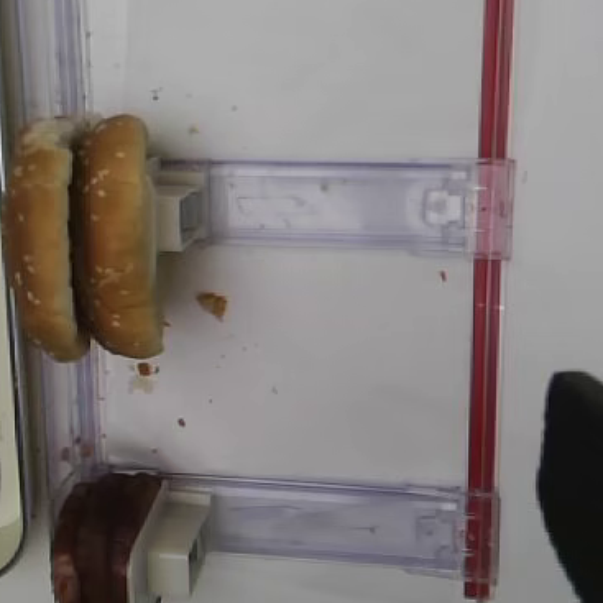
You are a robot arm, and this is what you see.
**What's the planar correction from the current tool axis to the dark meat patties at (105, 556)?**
5.9 centimeters to the left / 15.1 centimeters down.

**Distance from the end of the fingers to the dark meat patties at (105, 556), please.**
20.7 centimeters.

